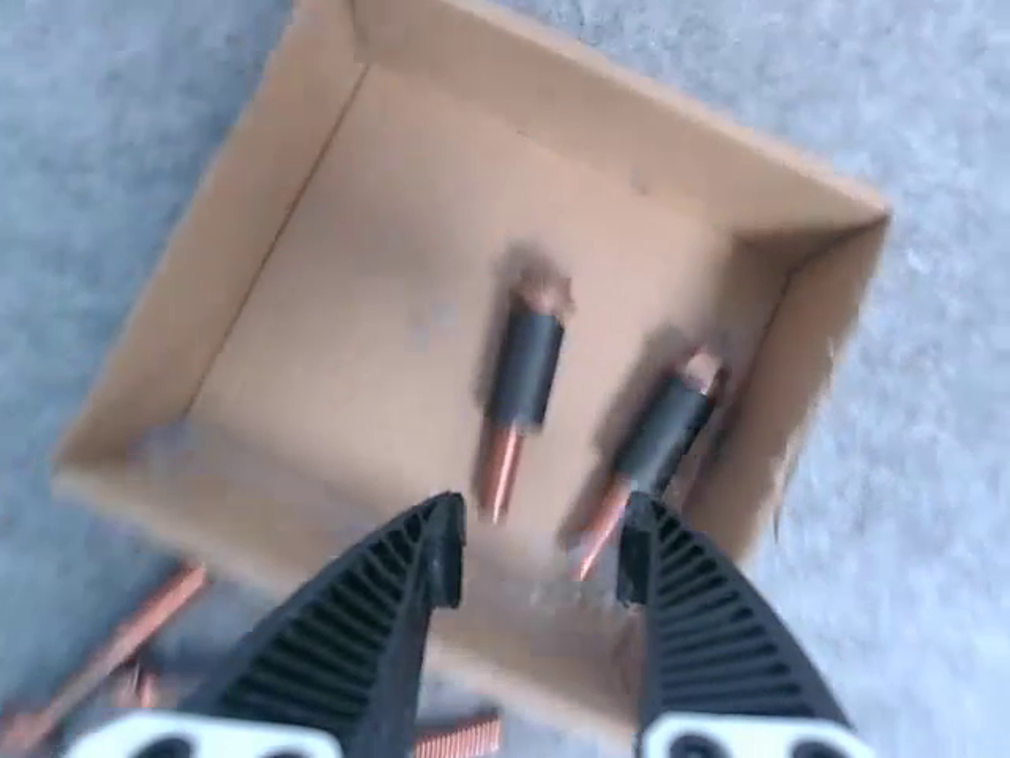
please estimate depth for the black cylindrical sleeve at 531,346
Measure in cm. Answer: 20.9 centimeters.
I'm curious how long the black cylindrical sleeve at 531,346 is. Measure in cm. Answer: I'd guess 3.4 centimeters.
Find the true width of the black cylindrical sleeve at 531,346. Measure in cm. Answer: About 1.7 centimeters, judging by the image.
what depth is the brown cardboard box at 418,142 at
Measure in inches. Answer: Around 8.8 inches.
